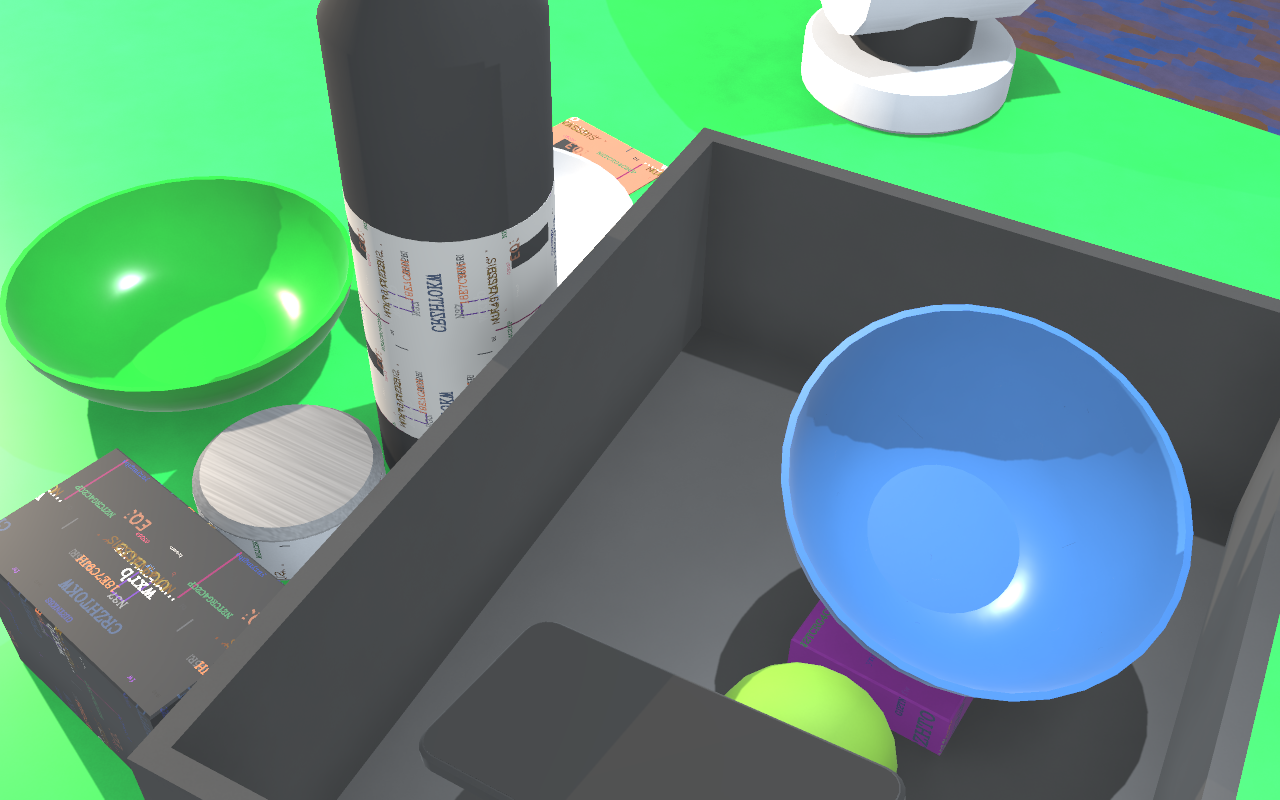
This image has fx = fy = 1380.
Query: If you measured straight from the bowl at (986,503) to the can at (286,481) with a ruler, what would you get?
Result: Roughly 30.7cm.
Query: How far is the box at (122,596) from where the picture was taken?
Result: Roughly 51.5cm.
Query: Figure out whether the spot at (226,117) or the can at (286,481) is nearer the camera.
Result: The can at (286,481).
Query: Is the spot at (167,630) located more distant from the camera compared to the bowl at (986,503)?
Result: Nope.
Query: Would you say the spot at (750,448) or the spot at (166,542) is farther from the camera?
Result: The spot at (750,448).
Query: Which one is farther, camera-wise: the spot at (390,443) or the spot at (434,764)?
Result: The spot at (390,443).
